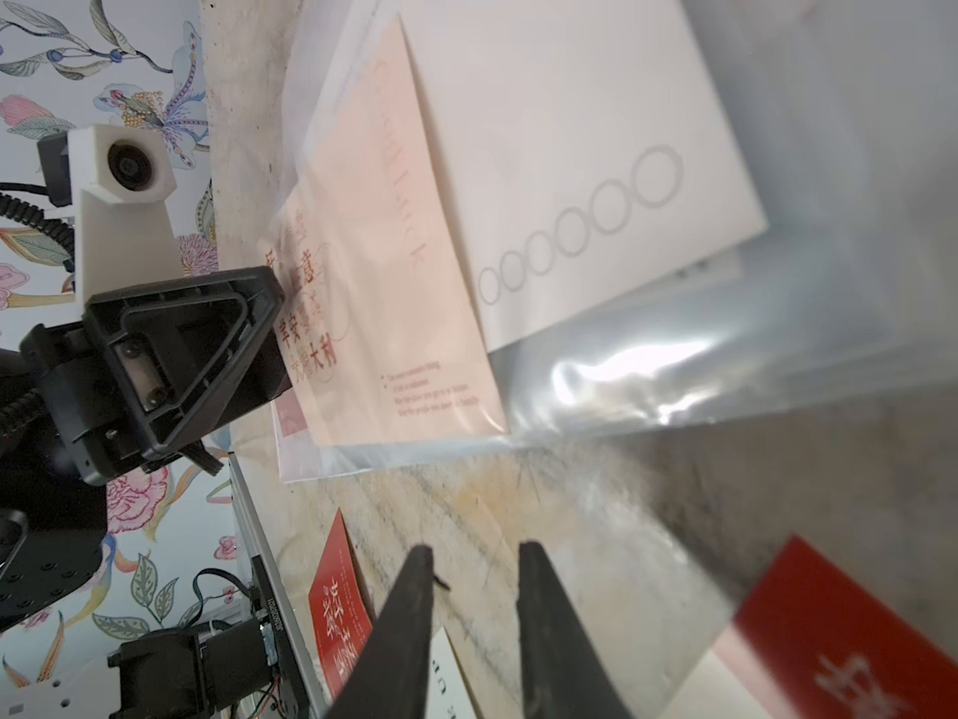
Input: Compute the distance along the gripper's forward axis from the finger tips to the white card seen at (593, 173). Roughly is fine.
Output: around 18 mm
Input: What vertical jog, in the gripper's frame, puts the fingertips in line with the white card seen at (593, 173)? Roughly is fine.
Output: 74 mm up
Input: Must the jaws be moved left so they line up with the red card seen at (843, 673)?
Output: no
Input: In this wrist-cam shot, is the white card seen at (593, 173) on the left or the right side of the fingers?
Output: right
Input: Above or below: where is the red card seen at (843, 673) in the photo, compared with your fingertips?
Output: below
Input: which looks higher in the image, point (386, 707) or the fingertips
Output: the fingertips
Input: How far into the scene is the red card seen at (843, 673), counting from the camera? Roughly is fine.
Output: around 70 mm
